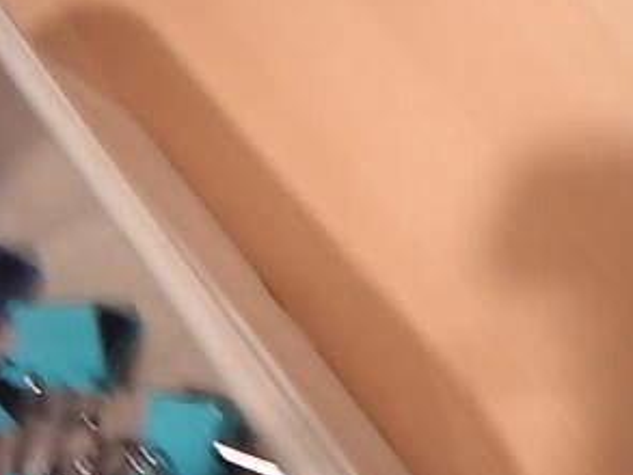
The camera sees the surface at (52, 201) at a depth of 0.226 m.
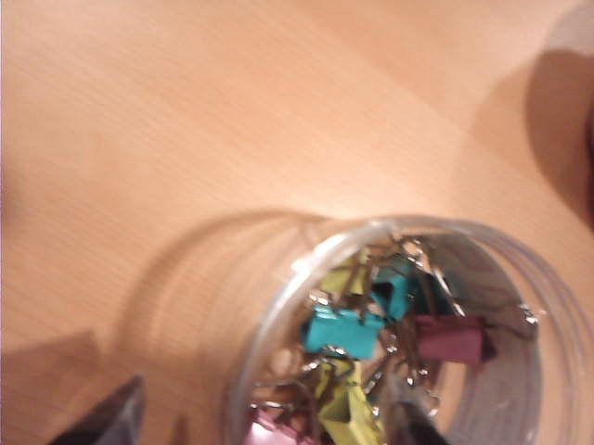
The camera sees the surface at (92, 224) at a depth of 0.134 m.
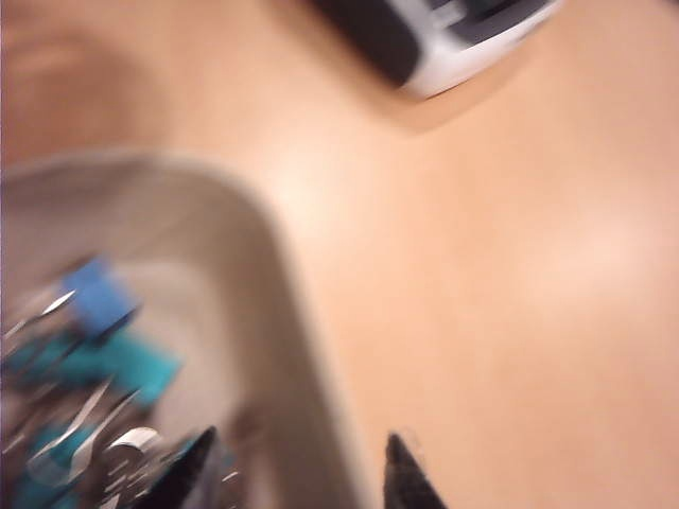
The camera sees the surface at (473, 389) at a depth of 0.231 m.
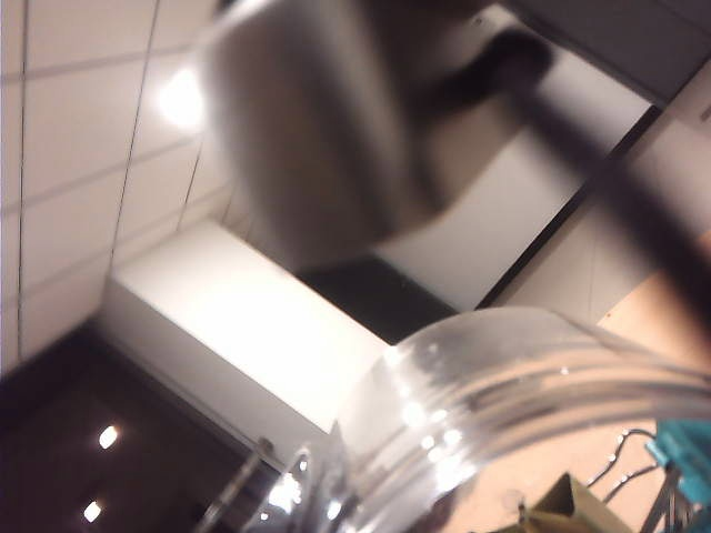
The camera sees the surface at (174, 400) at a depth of 3.378 m.
